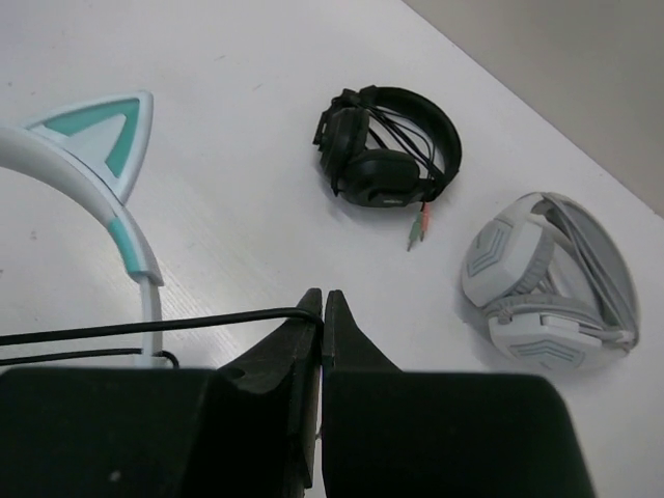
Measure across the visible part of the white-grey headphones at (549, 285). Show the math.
Real size ~ 17.7 cm
Edges: (504, 209), (597, 367)
Size in pixels = sqrt((597 - 504)**2 + (367 - 209)**2) = 183 px
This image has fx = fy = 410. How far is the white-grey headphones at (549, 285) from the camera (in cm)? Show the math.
Depth = focal length * real size / size in pixels = 410 * 17.7 / 183 = 39.7 cm
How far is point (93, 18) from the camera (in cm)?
49.6
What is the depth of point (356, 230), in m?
0.457
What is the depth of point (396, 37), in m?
0.608
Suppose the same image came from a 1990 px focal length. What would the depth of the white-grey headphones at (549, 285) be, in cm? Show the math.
Depth = focal length * real size / size in pixels = 1990 * 17.7 / 183 = 192.5 cm
